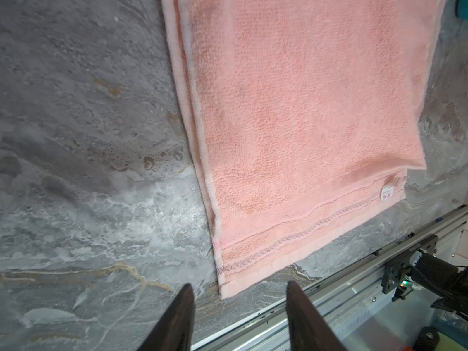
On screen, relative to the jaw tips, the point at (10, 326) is lower.
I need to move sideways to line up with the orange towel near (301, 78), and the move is 5.5 centimeters to the right.
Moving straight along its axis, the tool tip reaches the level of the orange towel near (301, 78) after 12.4 centimeters.
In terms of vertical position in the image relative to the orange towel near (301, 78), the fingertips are further down.
